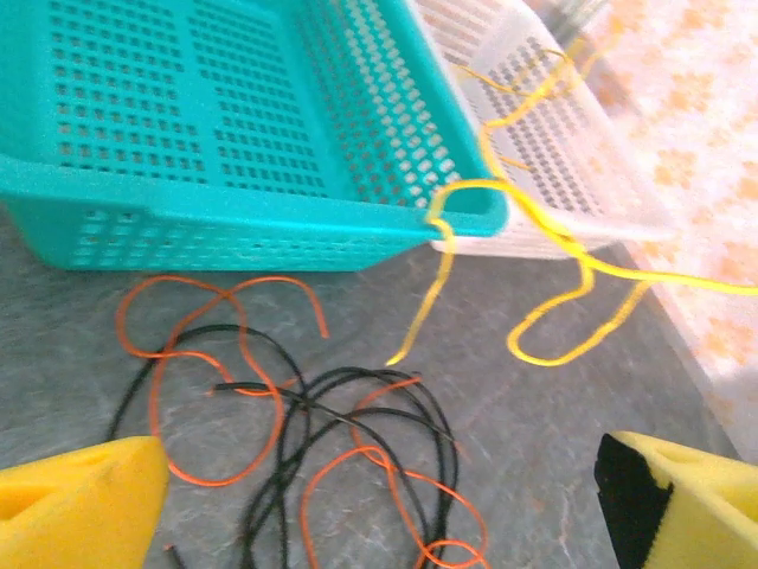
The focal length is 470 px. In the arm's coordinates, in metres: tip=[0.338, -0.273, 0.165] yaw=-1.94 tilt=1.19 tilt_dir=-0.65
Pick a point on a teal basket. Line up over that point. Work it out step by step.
Teal basket: at (182, 135)
Going straight down, the gripper lands at: (182, 549)
Gap right in the image ≈ -0.059 m
Gap up in the image ≈ 0.230 m
Image right, in the arm's axes = (cos(yaw), sin(yaw)) = (cos(-1.94), sin(-1.94)) = (-0.361, -0.933)
Image up, in the arm's axes = (-sin(yaw), cos(yaw)) = (0.933, -0.361)
Move = gap right · image right + gap up · image up = -0.059 · (-0.361, -0.933) + 0.230 · (0.933, -0.361) = (0.236, -0.028) m
New position = tip + move = (0.338, -0.273) + (0.236, -0.028) = (0.574, -0.301) m
Distance to move = √(0.236² + (-0.028)²) = 0.238 m
Lined up already (within 0.02 m)? 0.238 ≥ 0.02, so no
